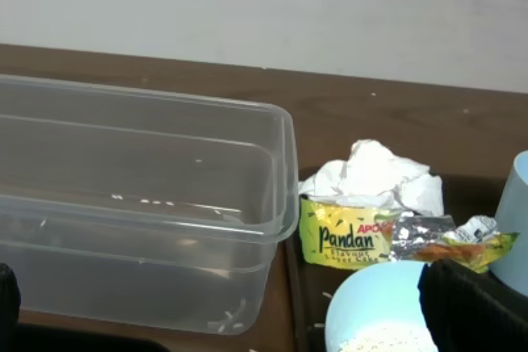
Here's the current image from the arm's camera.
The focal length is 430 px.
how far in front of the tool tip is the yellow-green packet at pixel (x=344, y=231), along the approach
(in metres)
Around 0.19 metres to go.
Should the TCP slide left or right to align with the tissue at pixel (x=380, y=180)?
My answer: right.
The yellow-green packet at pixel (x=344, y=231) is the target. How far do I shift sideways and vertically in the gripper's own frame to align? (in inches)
It's 4 inches right and 5 inches down in the gripper's frame.
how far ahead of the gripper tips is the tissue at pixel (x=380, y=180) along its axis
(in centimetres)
23 centimetres.
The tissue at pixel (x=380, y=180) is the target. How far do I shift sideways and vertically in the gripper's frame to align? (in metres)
The in-plane displacement from the gripper axis to the tissue at pixel (x=380, y=180) amounts to 0.13 metres right and 0.12 metres down.
